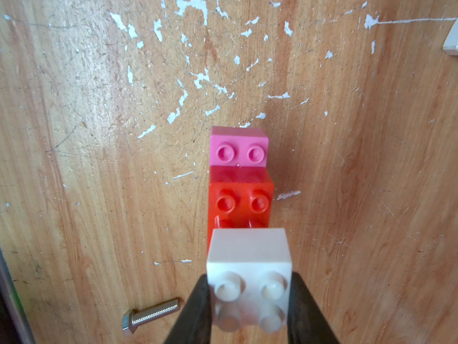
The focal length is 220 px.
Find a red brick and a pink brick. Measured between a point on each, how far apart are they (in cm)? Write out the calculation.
Red brick: at (241, 202), depth ~ 10.9 cm
Pink brick: at (238, 147), depth ~ 11.9 cm
Difference across the image ~ 2.6 cm
Depth difference = 11.9 - 10.9 = 1.0 cm
Distance = sqrt(difference across the image**2 + depth difference**2) = sqrt(2.6**2 + 1.0**2) = 2.8 cm
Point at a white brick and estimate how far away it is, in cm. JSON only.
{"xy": [250, 257], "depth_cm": 8.5}
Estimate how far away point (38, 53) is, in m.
0.171
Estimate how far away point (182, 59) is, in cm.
18.7
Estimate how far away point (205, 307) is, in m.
0.077
